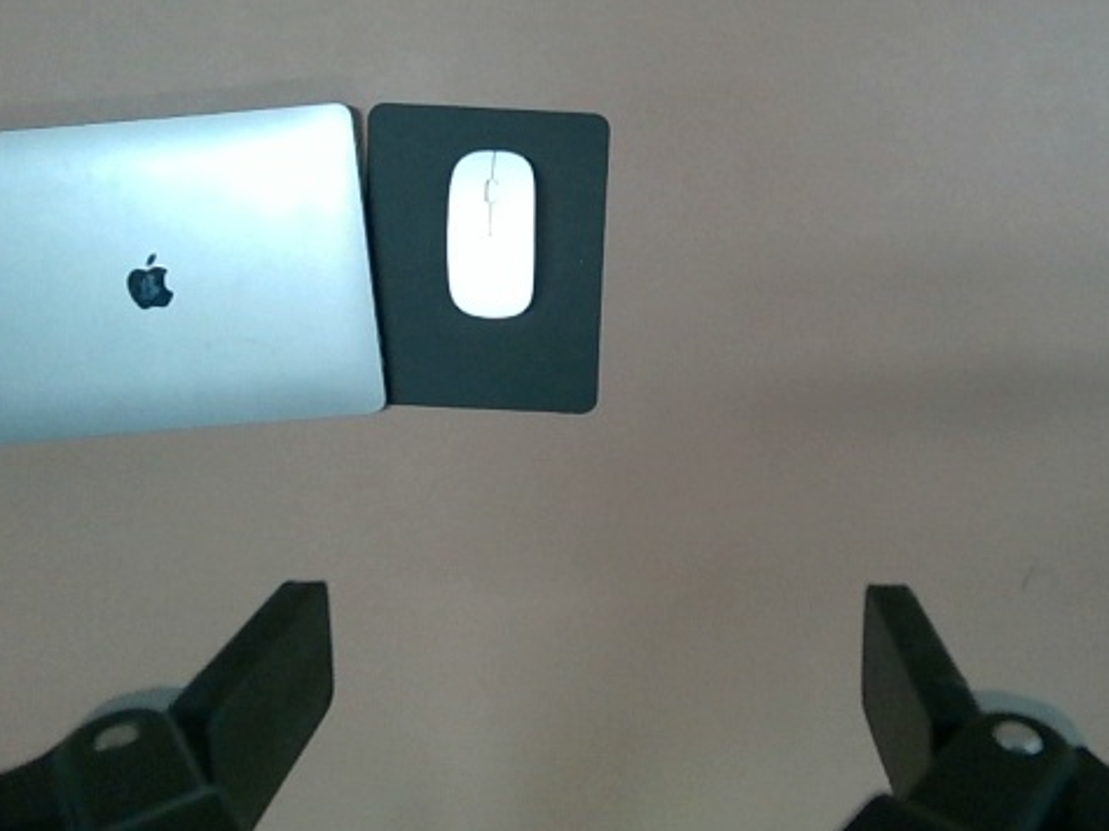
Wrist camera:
Sweeping your eyes across the image from left to right, which do you reach first, the silver laptop at <164, 272> or the white mouse at <492, 186>?
Options: the silver laptop | the white mouse
the silver laptop
Seen from the camera, is the motion right or left when the hand shifts sideways from where the white mouse at <492, 186> is to where the silver laptop at <164, 272> is?
Options: left | right
left
